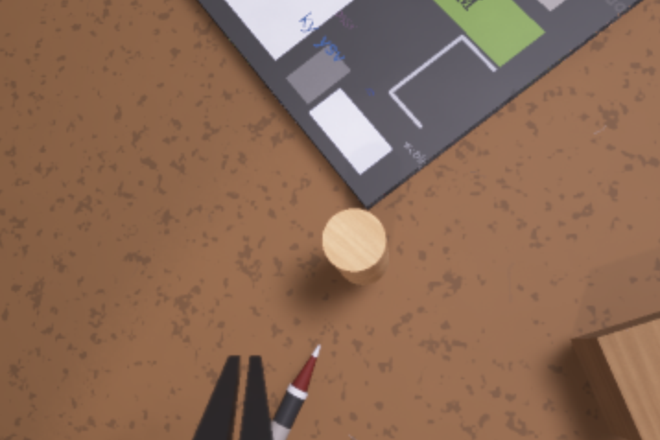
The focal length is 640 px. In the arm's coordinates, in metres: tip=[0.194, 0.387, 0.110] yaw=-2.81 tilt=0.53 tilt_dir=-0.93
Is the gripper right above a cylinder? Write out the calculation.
Cylinder: pixel (356, 245)
Spot straight below the gripper: (321, 354)
Error right in the image ≈ 0.021 m
Error up in the image ≈ 0.040 m
Image right, in the arm's axes = (cos(yaw), sin(yaw)) = (cos(-2.81), sin(-2.81)) = (-0.946, -0.326)
Image up, in the arm's axes = (-sin(yaw), cos(yaw)) = (0.326, -0.946)
Move = error right * image right + error up * image up = 0.021 * (-0.946, -0.326) + 0.040 * (0.326, -0.946) = (-0.007, -0.045) m
New position = tip + move = (0.194, 0.387) + (-0.007, -0.045) = (0.187, 0.342) m
Length of the move = sqrt((-0.007)^2 + (-0.045)^2) = 0.046 m
Lined up (within 0.02 m)? 0.046 >= 0.02, so no
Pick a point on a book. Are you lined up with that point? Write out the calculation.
Book: pixel (487, 13)
Spot straight below the gripper: (321, 354)
Error right in the image ≈ 0.081 m
Error up in the image ≈ 0.155 m
Image right, in the arm's axes = (cos(yaw), sin(yaw)) = (cos(-2.81), sin(-2.81)) = (-0.946, -0.326)
Image up, in the arm's axes = (-sin(yaw), cos(yaw)) = (0.326, -0.946)
Move = error right * image right + error up * image up = 0.081 * (-0.946, -0.326) + 0.155 * (0.326, -0.946) = (-0.026, -0.173) m
New position = tip + move = (0.194, 0.387) + (-0.026, -0.173) = (0.168, 0.214) m
Length of the move = sqrt((-0.026)^2 + (-0.173)^2) = 0.175 m
Lined up (within 0.02 m)? 0.175 >= 0.02, so no
